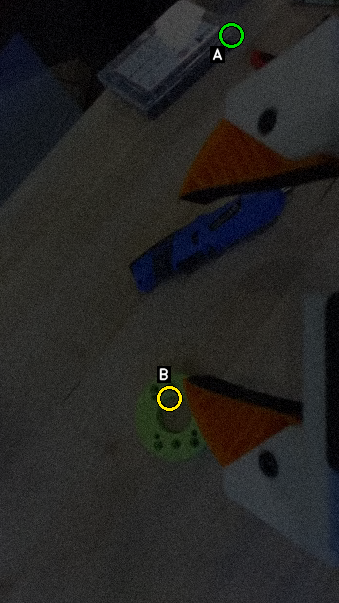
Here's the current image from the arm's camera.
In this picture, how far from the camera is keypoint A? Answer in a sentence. Keypoint A is at a depth of 53.6 cm.
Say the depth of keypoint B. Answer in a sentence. The camera sees keypoint B at a depth of 39.2 cm.
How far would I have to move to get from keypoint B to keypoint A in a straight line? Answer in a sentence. A straight line from keypoint B to keypoint A would be 53.8 cm long.
